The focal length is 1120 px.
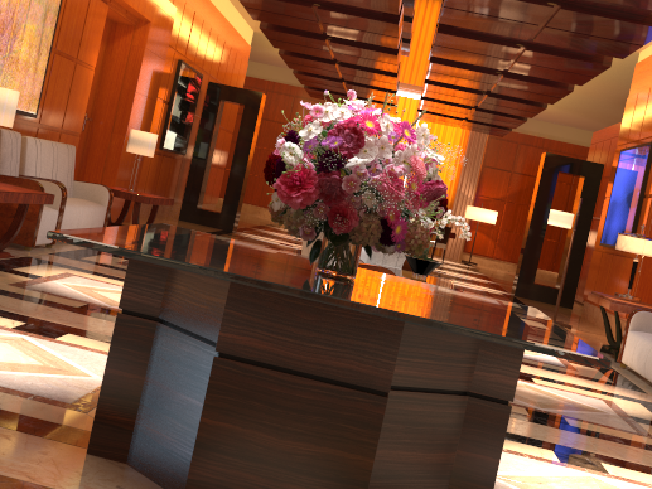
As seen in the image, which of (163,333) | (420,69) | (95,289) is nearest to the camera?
(163,333)

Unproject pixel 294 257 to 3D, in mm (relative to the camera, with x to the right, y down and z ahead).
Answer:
(-125, 51, 4404)

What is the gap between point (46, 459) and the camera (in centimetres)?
355

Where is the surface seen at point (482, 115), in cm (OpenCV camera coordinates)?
(321, -267, 2319)

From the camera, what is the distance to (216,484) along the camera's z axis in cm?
329

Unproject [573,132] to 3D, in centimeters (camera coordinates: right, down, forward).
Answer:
(665, -303, 3053)

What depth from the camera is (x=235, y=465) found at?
3.28 meters

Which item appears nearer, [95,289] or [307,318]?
[307,318]

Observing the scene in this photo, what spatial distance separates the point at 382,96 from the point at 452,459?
20408 millimetres

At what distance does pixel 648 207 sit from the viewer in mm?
14375

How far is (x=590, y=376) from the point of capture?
956 centimetres

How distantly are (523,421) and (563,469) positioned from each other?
1.11 m

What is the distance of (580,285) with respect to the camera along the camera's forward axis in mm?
21751

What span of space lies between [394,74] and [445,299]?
16.1 meters

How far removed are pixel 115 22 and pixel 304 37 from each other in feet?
11.4

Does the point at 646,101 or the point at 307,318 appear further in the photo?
the point at 646,101

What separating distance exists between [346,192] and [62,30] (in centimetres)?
863

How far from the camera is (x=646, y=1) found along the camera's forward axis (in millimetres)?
9981

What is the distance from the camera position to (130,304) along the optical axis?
3.69 m

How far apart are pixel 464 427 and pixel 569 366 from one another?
658 centimetres

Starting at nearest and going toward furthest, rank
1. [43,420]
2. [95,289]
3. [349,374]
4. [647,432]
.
[349,374] → [43,420] → [647,432] → [95,289]

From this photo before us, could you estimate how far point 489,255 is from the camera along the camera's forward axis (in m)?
30.7

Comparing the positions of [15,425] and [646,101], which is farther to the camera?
[646,101]
